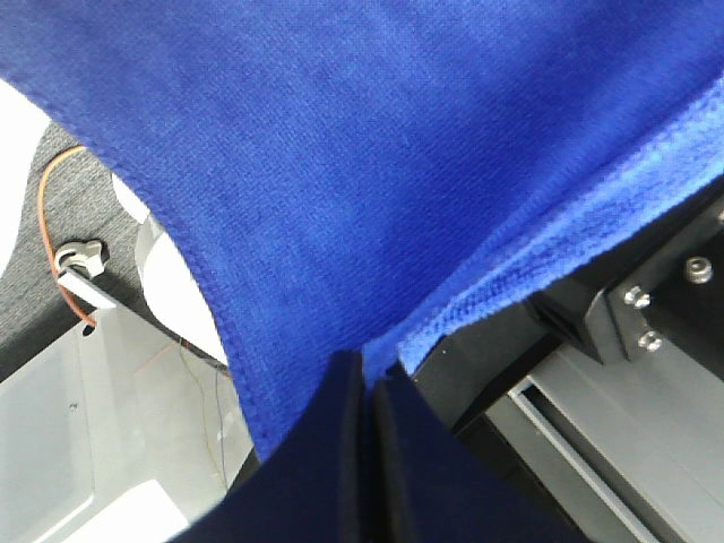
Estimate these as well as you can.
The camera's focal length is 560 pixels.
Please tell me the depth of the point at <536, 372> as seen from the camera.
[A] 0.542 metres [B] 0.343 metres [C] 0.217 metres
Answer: B
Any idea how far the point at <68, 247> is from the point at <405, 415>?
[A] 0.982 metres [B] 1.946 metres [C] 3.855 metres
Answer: A
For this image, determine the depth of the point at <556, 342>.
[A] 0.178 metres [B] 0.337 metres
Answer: B
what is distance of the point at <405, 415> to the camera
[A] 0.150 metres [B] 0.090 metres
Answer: B
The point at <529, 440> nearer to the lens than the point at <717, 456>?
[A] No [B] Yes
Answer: A
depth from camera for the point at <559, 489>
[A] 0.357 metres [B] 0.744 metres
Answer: A
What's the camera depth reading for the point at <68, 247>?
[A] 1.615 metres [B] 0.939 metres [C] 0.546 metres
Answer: B
